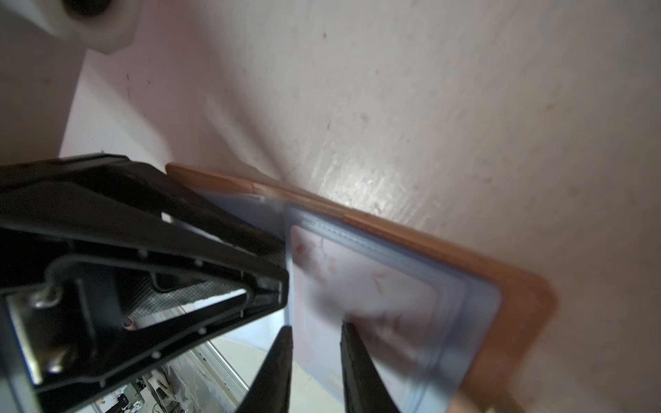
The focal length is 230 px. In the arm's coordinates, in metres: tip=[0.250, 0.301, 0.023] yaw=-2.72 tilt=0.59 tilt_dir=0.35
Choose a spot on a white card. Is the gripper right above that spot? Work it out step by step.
White card: pixel (368, 285)
Going straight down, the gripper lands at: (334, 319)
Gap right in the picture ≈ 0.014 m
Gap up in the picture ≈ 0.024 m
Picture right, in the arm's axes = (cos(yaw), sin(yaw)) = (cos(-2.72), sin(-2.72)) = (-0.912, -0.409)
Picture up, in the arm's axes = (-sin(yaw), cos(yaw)) = (0.409, -0.912)
Move = gap right * picture right + gap up * picture up = 0.014 * (-0.912, -0.409) + 0.024 * (0.409, -0.912) = (-0.003, -0.028) m
New position = tip + move = (0.250, 0.301) + (-0.003, -0.028) = (0.247, 0.273) m
Distance to move = sqrt((-0.003)^2 + (-0.028)^2) = 0.028 m
Lined up (within 0.02 m)? 0.028 >= 0.02, so no
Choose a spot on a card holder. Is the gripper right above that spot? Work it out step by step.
Card holder: pixel (518, 304)
Going straight down, the gripper lands at: (334, 319)
Gap right in the picture ≈ 0.055 m
Gap up in the picture ≈ 0.035 m
Picture right, in the arm's axes = (cos(yaw), sin(yaw)) = (cos(-2.72), sin(-2.72)) = (-0.912, -0.409)
Picture up, in the arm's axes = (-sin(yaw), cos(yaw)) = (0.409, -0.912)
Move = gap right * picture right + gap up * picture up = 0.055 * (-0.912, -0.409) + 0.035 * (0.409, -0.912) = (-0.036, -0.054) m
New position = tip + move = (0.250, 0.301) + (-0.036, -0.054) = (0.214, 0.247) m
Distance to move = sqrt((-0.036)^2 + (-0.054)^2) = 0.065 m
Lined up (within 0.02 m)? 0.065 >= 0.02, so no
